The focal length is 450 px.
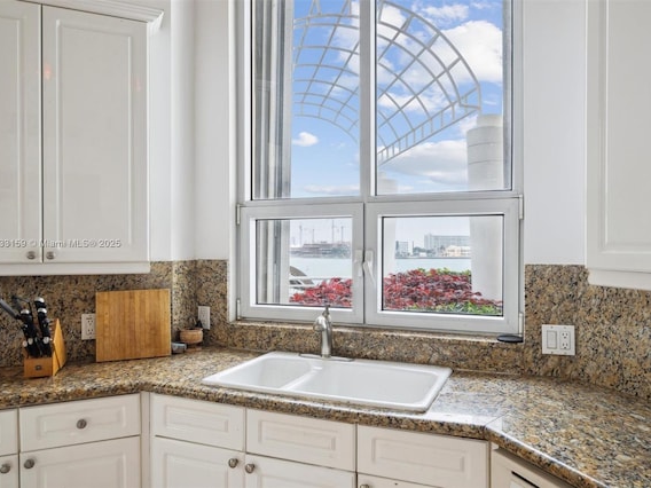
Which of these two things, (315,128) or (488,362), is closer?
(488,362)

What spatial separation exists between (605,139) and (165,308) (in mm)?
1840

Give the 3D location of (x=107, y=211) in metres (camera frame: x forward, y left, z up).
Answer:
(1.90, 0.90, 0.13)

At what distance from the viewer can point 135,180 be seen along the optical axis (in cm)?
194

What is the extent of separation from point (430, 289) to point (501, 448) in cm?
89

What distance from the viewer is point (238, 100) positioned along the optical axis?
2360 mm

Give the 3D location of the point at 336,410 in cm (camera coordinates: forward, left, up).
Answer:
(141, -3, -52)

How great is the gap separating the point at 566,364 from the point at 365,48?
5.38ft

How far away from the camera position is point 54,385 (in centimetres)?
167

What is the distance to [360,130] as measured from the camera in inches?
85.6

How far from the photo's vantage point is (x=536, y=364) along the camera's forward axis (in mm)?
1726

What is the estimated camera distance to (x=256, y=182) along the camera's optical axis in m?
2.39

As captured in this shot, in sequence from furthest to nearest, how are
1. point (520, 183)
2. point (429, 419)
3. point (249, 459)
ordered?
point (520, 183) → point (249, 459) → point (429, 419)

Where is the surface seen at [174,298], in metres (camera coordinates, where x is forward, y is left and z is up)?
(2.21, 0.72, -0.26)

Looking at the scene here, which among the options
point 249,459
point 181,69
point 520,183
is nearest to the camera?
point 249,459

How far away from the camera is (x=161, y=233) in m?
2.19

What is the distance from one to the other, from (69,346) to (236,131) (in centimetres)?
128

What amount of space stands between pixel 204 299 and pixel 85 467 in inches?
34.8

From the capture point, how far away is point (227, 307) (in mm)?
2269

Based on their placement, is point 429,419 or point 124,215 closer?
point 429,419

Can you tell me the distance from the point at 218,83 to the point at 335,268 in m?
1.11

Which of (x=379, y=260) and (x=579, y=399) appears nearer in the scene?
(x=579, y=399)

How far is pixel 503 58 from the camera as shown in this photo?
1.90 metres
